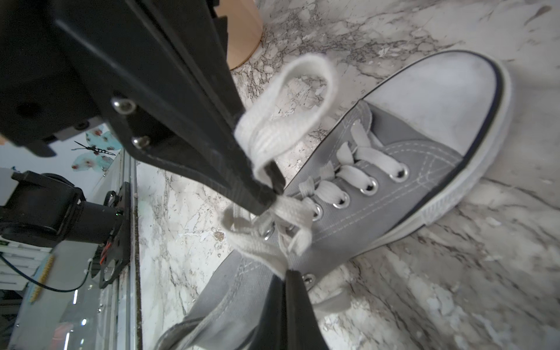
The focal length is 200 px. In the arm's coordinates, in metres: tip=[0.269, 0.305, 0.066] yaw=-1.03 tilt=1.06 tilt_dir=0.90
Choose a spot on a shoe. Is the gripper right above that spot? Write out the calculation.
Shoe: at (393, 157)
Spot straight below the gripper: (328, 286)
Offset right in the image ~ 0.060 m
Offset up in the image ~ 0.057 m
Image right, in the arm's axes = (cos(yaw), sin(yaw)) = (cos(-1.03), sin(-1.03)) = (0.515, -0.857)
Image up, in the arm's axes = (-sin(yaw), cos(yaw)) = (0.857, 0.515)
Move = offset right * image right + offset up * image up = 0.060 * (0.515, -0.857) + 0.057 * (0.857, 0.515) = (0.080, -0.022) m
New position = tip + move = (0.269, 0.305) + (0.080, -0.022) = (0.349, 0.283) m
Length of the move = sqrt(0.080**2 + (-0.022)**2) = 0.083 m
Lined up (within 0.02 m)? 0.083 >= 0.02, so no
